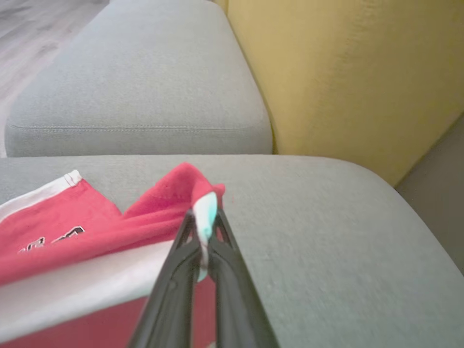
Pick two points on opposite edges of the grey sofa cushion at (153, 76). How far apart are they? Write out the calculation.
True size ≈ 50.5 cm
Edges: (36, 78), (252, 76)
Size in the image = √((252 − 36)² + (78 − 76)²) = 216 px
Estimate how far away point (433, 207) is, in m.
0.485
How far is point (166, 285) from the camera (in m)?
0.067
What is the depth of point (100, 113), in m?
0.458
